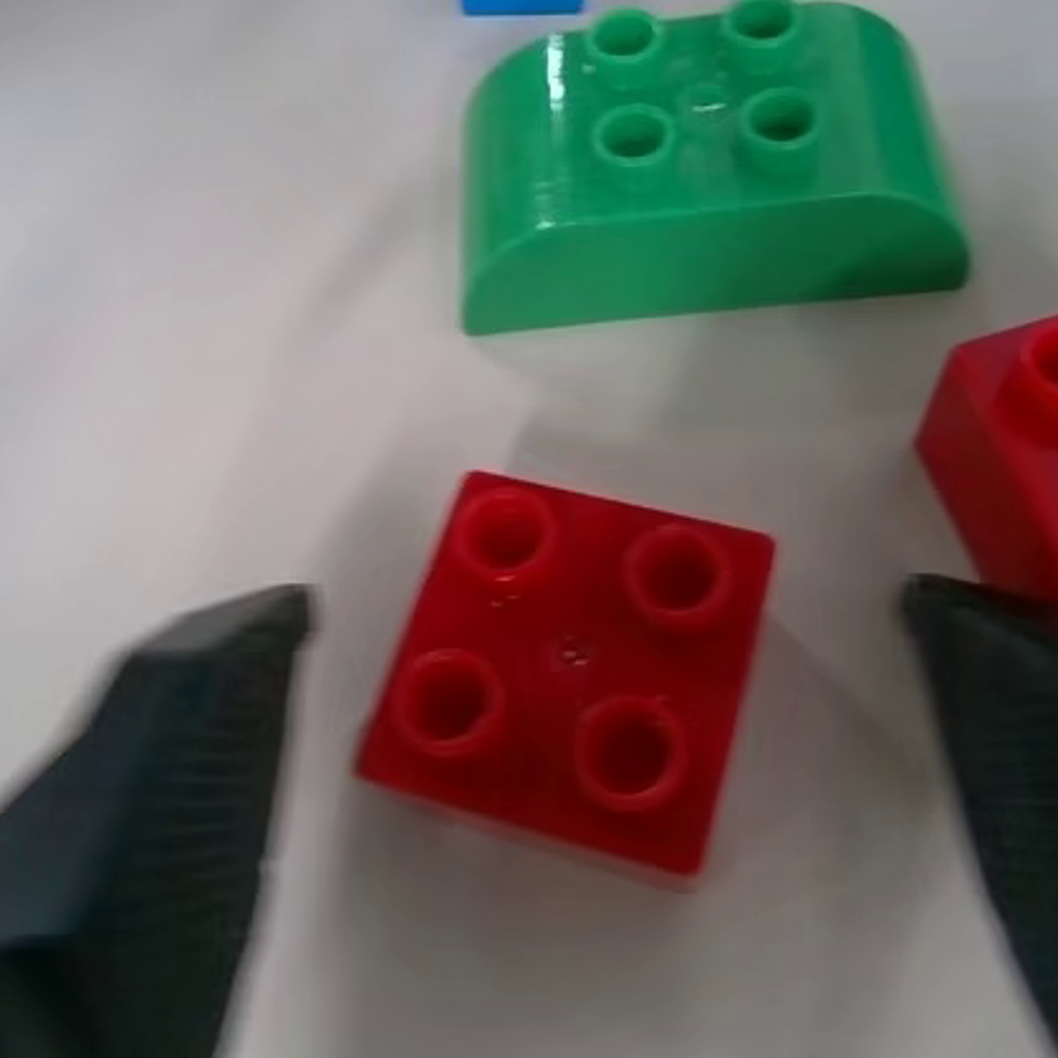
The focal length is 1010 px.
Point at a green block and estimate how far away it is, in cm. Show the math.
Location: (741, 157)
Edges: (465, 178), (935, 133)
Size in the image = √((935 - 465)² + (178 - 133)²) = 472 px
Actual size ≈ 5.4 cm
Depth = focal length × actual size / size in the image = 1010 × 5.4 / 472 = 11.6 cm
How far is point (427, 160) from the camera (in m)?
0.137
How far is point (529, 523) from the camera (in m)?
0.097
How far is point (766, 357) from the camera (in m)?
0.118
